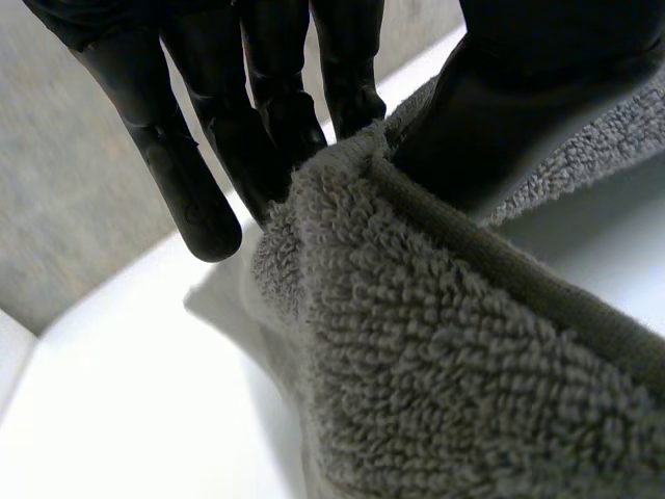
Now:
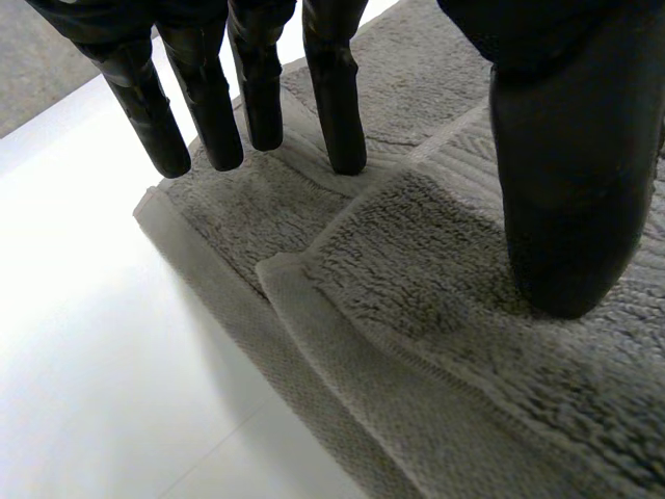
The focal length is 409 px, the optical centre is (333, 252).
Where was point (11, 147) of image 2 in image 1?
[132, 276]
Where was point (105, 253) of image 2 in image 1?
[196, 382]
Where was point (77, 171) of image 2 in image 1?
[179, 303]
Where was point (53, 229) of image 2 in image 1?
[159, 355]
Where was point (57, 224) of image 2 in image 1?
[162, 351]
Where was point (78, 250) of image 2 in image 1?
[176, 377]
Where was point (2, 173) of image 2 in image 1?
[124, 299]
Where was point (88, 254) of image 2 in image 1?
[184, 381]
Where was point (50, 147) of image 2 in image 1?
[160, 278]
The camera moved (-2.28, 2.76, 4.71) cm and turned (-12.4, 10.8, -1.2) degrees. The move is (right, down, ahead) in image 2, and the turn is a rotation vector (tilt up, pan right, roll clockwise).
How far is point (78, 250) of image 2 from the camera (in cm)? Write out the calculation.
In image 1: (176, 377)
Lens distortion: small
With the camera's turn undone = (176, 377) rotated by (12.4, -10.8, 1.2) degrees = (87, 288)
Shift in y = 288 - 250 = 38 px
Pixels from centre = 288 - 252 = 36 px
Depth = (focal length × move down - pixels from centre × move ahead) / shift = (409 × 2.76 - 36 × 4.71) / 38 = (1128.84 - 169.56) / 38 = 959.28 / 38 = 25.2 cm
